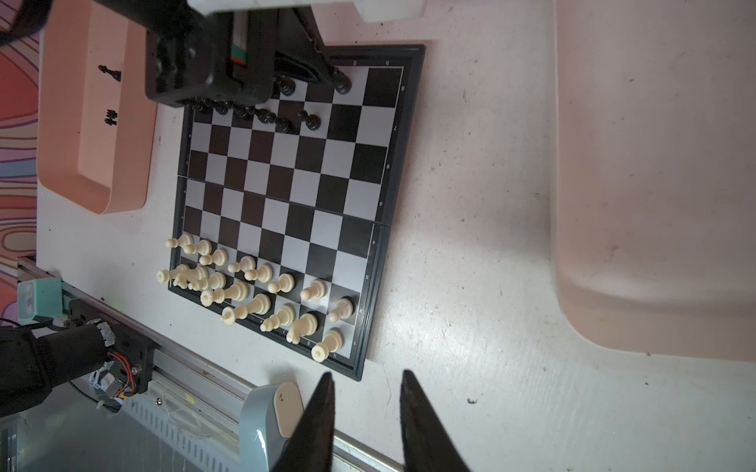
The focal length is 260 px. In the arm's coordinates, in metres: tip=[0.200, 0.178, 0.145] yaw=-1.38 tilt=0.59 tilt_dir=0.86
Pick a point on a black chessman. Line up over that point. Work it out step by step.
Black chessman: at (311, 120)
Where the gripper would land: (424, 297)
Error right in the picture ≈ -0.088 m
Error up in the picture ≈ 0.137 m
Picture right, in the arm's axes = (cos(yaw), sin(yaw)) = (cos(-1.38), sin(-1.38)) = (0.190, -0.982)
Picture up, in the arm's axes = (-sin(yaw), cos(yaw)) = (0.982, 0.190)
Move = error right * picture right + error up * picture up = -0.088 * (0.190, -0.982) + 0.137 * (0.982, 0.190) = (0.118, 0.112) m
Target = tip + move = (0.200, 0.178) + (0.118, 0.112) = (0.318, 0.290) m
Distance to move = sqrt(0.118^2 + 0.112^2) = 0.163 m
Lined up already (within 0.02 m)? 0.163 >= 0.02, so no
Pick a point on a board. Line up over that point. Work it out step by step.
Board: at (289, 200)
Where the gripper would land: (424, 297)
Error right in the picture ≈ -0.116 m
Error up in the picture ≈ 0.077 m
Picture right, in the arm's axes = (cos(yaw), sin(yaw)) = (cos(-1.38), sin(-1.38)) = (0.190, -0.982)
Picture up, in the arm's axes = (-sin(yaw), cos(yaw)) = (0.982, 0.190)
Move = error right * picture right + error up * picture up = -0.116 * (0.190, -0.982) + 0.077 * (0.982, 0.190) = (0.054, 0.129) m
Target = tip + move = (0.200, 0.178) + (0.054, 0.129) = (0.254, 0.307) m
Distance to move = sqrt(0.054^2 + 0.129^2) = 0.140 m
Lined up already (within 0.02 m)? 0.140 >= 0.02, so no
